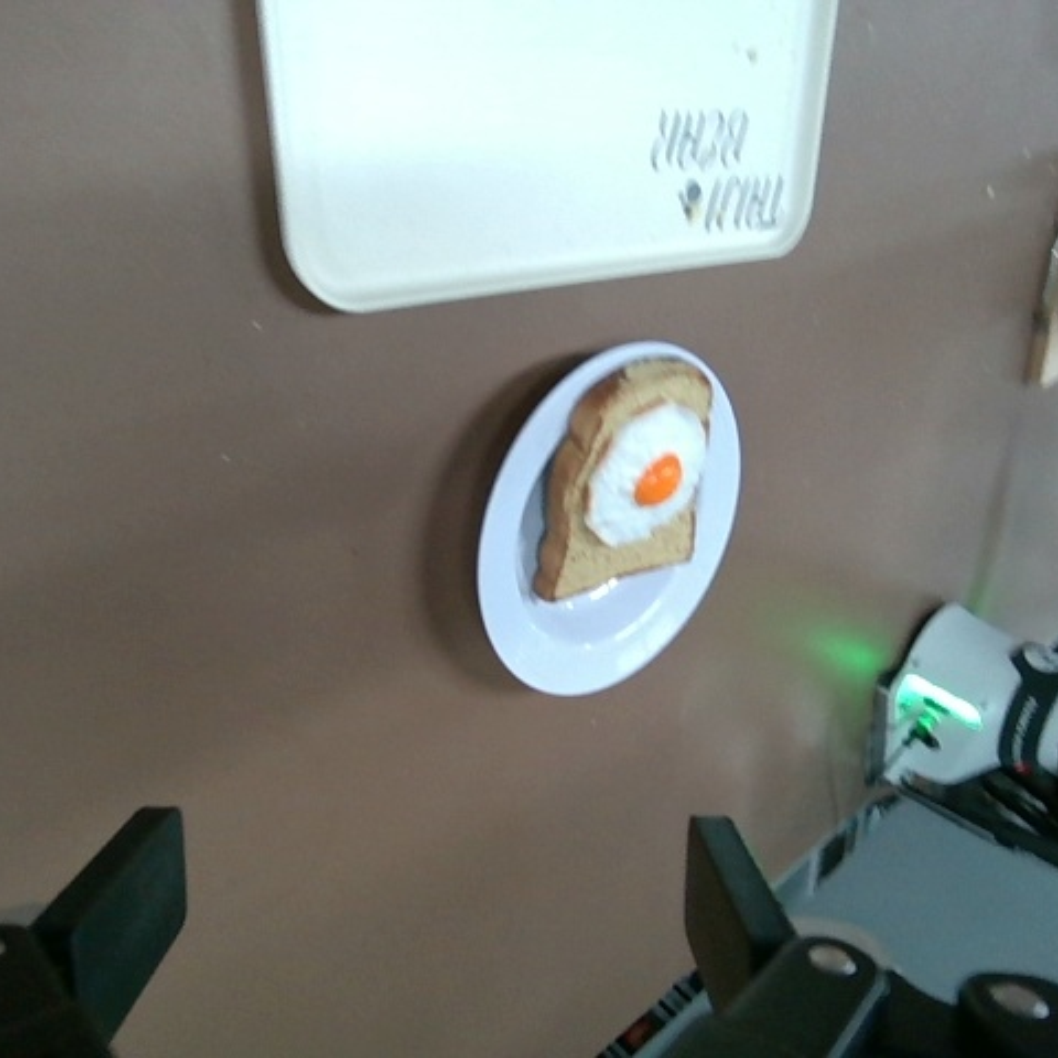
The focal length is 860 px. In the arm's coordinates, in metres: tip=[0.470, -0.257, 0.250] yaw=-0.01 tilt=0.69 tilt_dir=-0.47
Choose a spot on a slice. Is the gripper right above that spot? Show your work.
Slice: pixel (644, 402)
Going straight down, the gripper lands at: (99, 515)
Gap right in the image: about 0.275 m
Gap up in the image: about 0.015 m
Image right, in the arm's axes = (cos(yaw), sin(yaw)) = (cos(-0.01), sin(-0.01)) = (1.000, -0.010)
Image up, in the arm's axes = (-sin(yaw), cos(yaw)) = (0.010, 1.000)
Move = gap right * image right + gap up * image up = 0.275 * (1.000, -0.010) + 0.015 * (0.010, 1.000) = (0.275, 0.012) m
New position = tip + move = (0.470, -0.257) + (0.275, 0.012) = (0.745, -0.245) m
Distance to move = sqrt(0.275^2 + 0.012^2) = 0.275 m
Lined up (within 0.02 m)? 0.275 >= 0.02, so no
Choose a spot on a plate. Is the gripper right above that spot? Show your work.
Plate: pixel (580, 644)
Going straight down, the gripper lands at: (99, 515)
Gap right in the image: about 0.259 m
Gap up in the image: about -0.142 m
Image right, in the arm's axes = (cos(yaw), sin(yaw)) = (cos(-0.01), sin(-0.01)) = (1.000, -0.010)
Image up, in the arm's axes = (-sin(yaw), cos(yaw)) = (0.010, 1.000)
Move = gap right * image right + gap up * image up = 0.259 * (1.000, -0.010) + (-0.142) * (0.010, 1.000) = (0.258, -0.145) m
New position = tip + move = (0.470, -0.257) + (0.258, -0.145) = (0.728, -0.402) m
Distance to move = sqrt(0.258^2 + (-0.145)^2) = 0.296 m
Lined up (within 0.02 m)? 0.296 >= 0.02, so no
